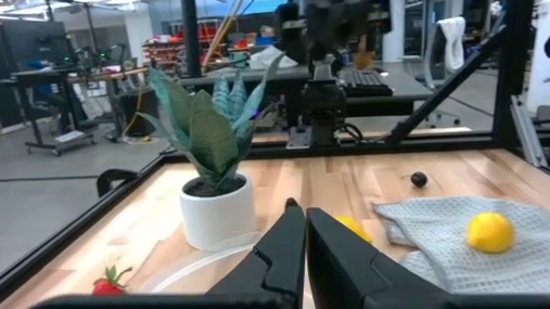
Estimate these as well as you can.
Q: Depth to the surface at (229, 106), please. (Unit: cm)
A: Approximately 42.5 cm.
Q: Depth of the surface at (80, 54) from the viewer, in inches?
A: 159.3 in or so.
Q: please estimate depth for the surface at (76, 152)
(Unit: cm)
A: Looks like 360.6 cm.
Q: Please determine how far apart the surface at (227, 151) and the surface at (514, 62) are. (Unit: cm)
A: Approximately 58.4 cm.
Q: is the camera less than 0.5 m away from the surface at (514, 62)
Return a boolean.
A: False
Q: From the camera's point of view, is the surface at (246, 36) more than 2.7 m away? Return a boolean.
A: True
